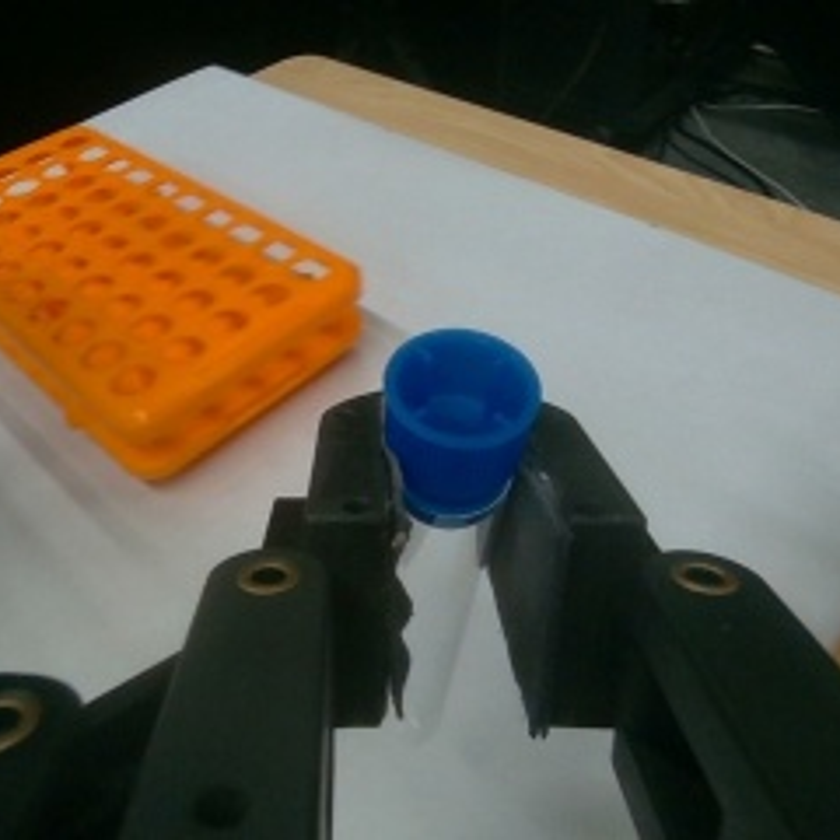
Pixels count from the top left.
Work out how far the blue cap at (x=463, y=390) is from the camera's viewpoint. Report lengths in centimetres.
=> 8.6 centimetres
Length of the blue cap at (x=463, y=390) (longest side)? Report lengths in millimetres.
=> 22 millimetres
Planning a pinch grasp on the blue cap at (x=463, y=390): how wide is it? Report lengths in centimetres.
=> 1.5 centimetres
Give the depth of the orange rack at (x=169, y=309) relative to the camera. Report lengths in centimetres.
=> 31.7 centimetres
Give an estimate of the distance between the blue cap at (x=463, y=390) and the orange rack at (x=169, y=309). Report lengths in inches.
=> 9.9 inches
